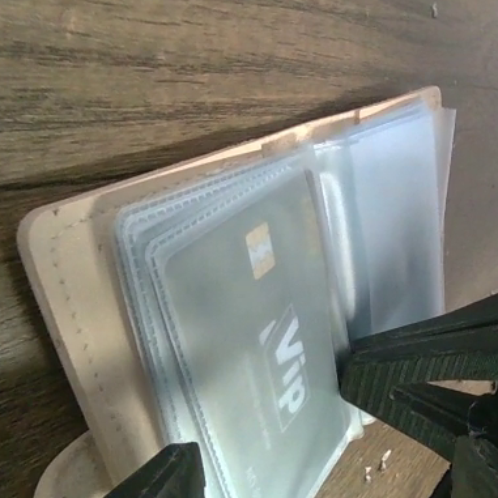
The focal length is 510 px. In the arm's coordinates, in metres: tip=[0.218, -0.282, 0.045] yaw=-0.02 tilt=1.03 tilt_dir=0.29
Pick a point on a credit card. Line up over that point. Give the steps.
Credit card: at (275, 360)
Where the gripper would land: (222, 437)
Offset right in the image: about 0.019 m
Offset up in the image: about 0.011 m
Image right, in the arm's axes = (cos(yaw), sin(yaw)) = (cos(-0.02), sin(-0.02)) = (1.000, -0.020)
Image up, in the arm's axes = (-sin(yaw), cos(yaw)) = (0.020, 1.000)
Move = offset right * image right + offset up * image up = 0.019 * (1.000, -0.020) + 0.011 * (0.020, 1.000) = (0.019, 0.011) m
Target = tip + move = (0.218, -0.282) + (0.019, 0.011) = (0.237, -0.271) m
Distance to move = sqrt(0.019^2 + 0.011^2) = 0.022 m
Lined up already (within 0.02 m)? 0.022 >= 0.02, so no
